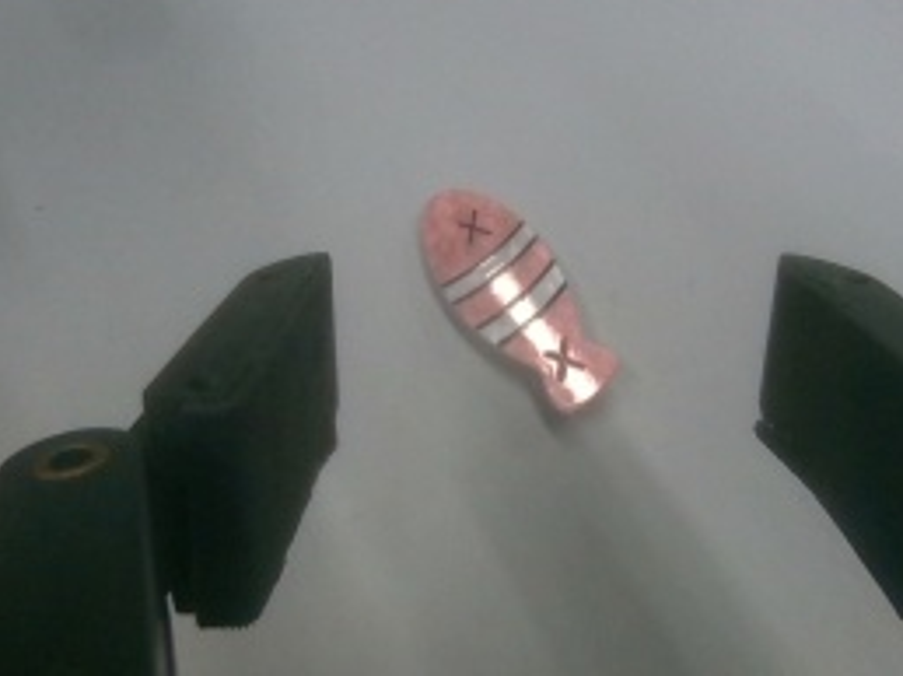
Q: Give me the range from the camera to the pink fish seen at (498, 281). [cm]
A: I'd say 16.3 cm.
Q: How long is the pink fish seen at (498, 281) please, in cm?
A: Probably 5.6 cm.
